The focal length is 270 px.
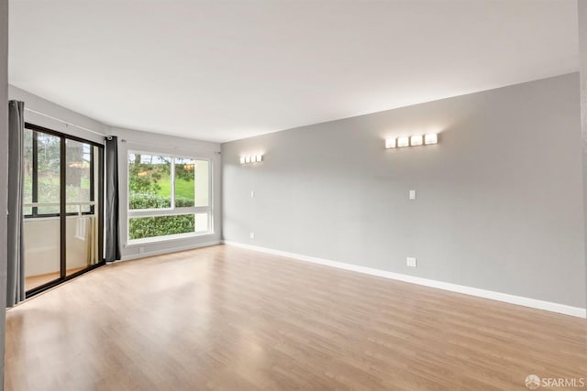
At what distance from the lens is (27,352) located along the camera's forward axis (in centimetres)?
226

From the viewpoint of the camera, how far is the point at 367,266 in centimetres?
445

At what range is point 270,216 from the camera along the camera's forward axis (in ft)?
19.4

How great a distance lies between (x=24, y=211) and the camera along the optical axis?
3490 millimetres

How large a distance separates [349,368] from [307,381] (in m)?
0.36

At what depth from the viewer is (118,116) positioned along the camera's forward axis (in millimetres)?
4559

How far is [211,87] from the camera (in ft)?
10.9

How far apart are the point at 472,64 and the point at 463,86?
0.61 m

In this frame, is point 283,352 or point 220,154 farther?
point 220,154

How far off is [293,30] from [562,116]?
3106 mm

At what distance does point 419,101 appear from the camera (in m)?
3.84

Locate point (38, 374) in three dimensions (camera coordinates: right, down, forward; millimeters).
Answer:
(-1890, 1328, 1986)

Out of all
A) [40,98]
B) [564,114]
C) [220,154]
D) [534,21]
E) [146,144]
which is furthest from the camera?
[220,154]

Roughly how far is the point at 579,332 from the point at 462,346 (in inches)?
48.9

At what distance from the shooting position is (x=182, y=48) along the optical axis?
2.43m

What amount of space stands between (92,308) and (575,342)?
491 cm

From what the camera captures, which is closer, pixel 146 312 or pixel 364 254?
pixel 146 312

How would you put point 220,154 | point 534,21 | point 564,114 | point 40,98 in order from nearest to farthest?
1. point 534,21
2. point 564,114
3. point 40,98
4. point 220,154

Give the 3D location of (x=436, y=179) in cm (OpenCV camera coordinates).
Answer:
(202, -22, 378)

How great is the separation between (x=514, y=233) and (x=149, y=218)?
20.9ft

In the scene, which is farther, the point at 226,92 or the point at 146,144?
the point at 146,144

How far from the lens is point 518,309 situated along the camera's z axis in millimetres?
3047

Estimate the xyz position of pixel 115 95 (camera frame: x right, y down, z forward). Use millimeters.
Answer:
(-2377, -1332, 3564)
